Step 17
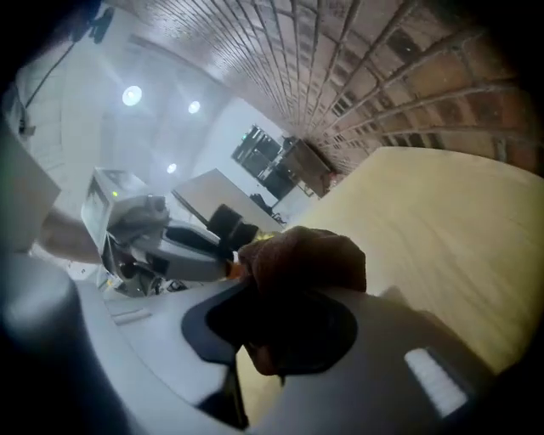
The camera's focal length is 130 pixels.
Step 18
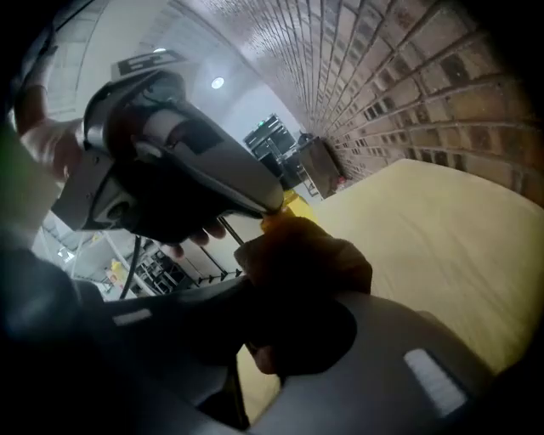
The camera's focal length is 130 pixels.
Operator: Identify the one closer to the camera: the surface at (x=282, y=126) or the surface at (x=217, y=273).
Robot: The surface at (x=217, y=273).
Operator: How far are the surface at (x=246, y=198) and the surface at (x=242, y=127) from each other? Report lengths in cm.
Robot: 591 centimeters.
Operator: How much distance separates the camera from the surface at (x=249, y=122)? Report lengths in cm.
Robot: 453 centimeters.
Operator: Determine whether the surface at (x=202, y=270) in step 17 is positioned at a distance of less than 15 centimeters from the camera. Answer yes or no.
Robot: Yes.
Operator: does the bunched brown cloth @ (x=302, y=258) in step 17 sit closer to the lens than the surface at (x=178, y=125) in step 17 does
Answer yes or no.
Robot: Yes.
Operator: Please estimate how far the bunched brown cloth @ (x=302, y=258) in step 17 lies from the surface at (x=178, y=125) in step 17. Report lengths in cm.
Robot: 655 centimeters.
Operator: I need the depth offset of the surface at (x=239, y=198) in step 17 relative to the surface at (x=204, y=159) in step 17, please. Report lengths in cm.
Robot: -298 centimeters.
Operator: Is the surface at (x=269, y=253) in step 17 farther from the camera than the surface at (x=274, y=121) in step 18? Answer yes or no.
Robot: No.
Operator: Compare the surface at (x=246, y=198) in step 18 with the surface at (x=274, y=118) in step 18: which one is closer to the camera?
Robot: The surface at (x=246, y=198) in step 18.
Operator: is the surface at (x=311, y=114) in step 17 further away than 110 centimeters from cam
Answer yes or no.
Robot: No.
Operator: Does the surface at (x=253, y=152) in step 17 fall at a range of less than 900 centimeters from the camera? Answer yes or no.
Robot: Yes.
